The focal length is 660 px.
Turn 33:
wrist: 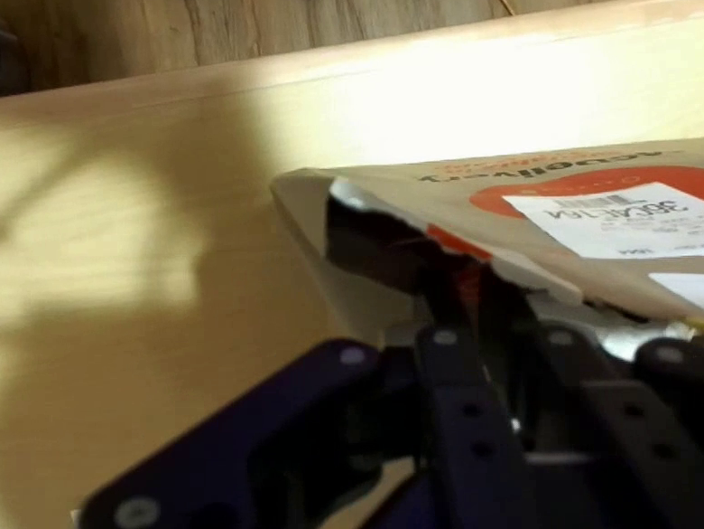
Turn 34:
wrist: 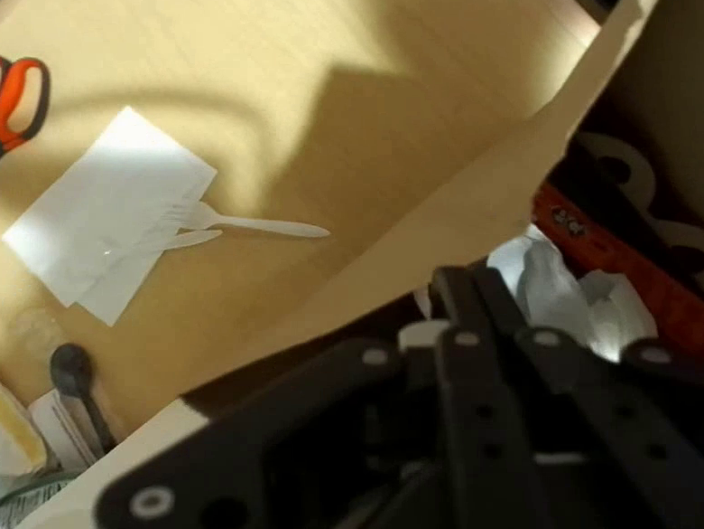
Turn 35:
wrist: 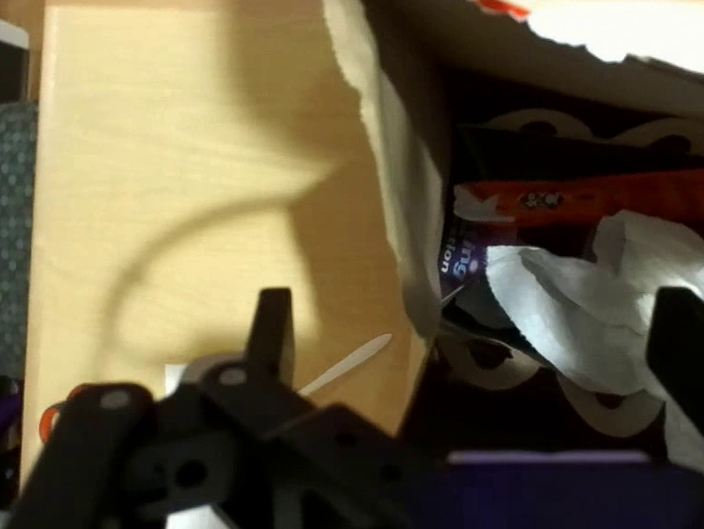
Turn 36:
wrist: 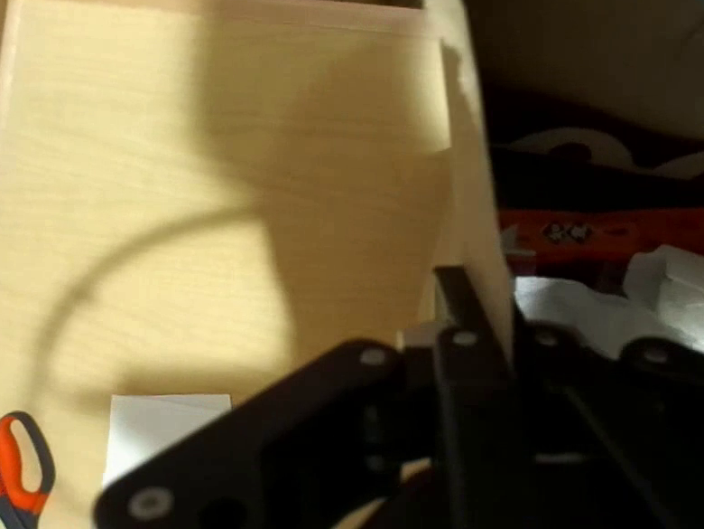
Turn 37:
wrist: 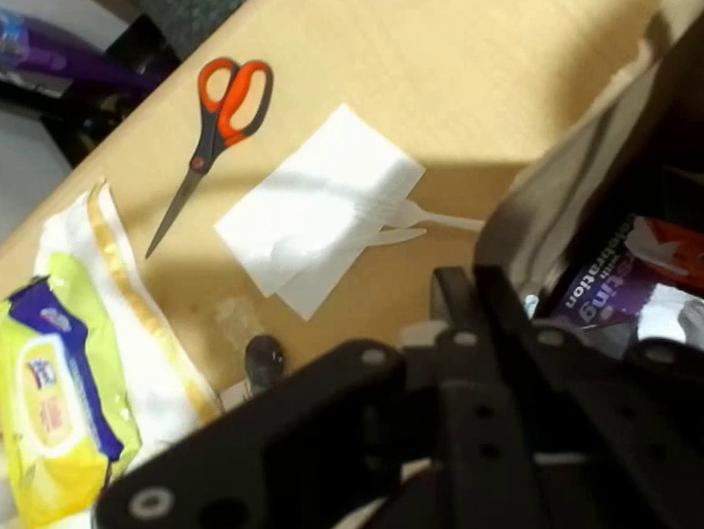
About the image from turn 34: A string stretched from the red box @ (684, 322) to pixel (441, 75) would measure 29.2 centimetres.
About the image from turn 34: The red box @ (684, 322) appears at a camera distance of 33.7 centimetres.
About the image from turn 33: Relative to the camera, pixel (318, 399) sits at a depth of 10.8 centimetres.
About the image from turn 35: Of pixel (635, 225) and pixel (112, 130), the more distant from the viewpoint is pixel (112, 130).
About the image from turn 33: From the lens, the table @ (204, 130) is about 50.2 centimetres away.
